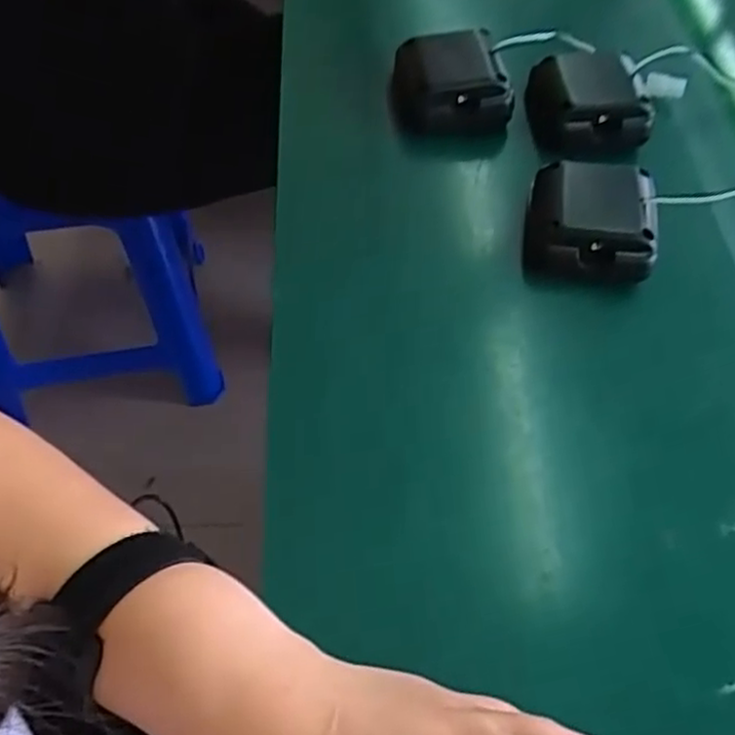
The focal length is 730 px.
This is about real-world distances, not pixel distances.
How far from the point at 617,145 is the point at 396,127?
0.140 m

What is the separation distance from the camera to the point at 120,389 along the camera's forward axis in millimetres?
1091

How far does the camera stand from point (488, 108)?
45.6 centimetres

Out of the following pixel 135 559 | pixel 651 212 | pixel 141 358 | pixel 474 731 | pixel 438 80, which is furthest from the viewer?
pixel 141 358

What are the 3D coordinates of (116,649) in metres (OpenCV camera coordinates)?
(-0.084, 0.094, 0.245)

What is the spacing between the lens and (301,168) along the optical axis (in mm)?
487

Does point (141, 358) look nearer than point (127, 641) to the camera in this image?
No

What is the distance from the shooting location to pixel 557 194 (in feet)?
1.328

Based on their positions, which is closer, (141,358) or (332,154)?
(332,154)

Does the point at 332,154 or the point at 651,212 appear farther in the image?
the point at 332,154

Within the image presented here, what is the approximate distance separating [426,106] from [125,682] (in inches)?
14.02

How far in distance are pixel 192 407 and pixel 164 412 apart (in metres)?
0.044

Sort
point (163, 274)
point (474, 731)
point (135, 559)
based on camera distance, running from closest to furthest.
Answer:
point (474, 731) < point (135, 559) < point (163, 274)

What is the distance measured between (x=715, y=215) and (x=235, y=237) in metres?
1.064

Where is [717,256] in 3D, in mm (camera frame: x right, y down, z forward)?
(186, -59, 389)

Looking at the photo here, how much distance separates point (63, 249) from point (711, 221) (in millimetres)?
1126

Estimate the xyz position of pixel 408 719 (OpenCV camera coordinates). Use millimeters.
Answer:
(13, 111, 231)

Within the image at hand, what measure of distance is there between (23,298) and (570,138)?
1.124 metres

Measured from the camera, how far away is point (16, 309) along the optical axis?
4.317 feet

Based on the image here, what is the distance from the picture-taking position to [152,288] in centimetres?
95.7

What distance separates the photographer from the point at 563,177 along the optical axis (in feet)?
1.349

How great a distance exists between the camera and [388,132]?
1.525 ft

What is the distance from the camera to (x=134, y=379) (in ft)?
3.526
